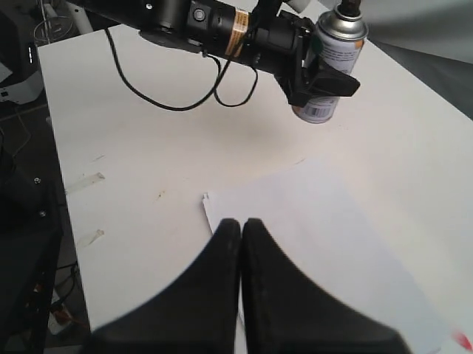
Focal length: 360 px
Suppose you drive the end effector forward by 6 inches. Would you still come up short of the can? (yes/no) yes
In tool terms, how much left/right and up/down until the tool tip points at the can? right by 4.7 inches and up by 2.8 inches
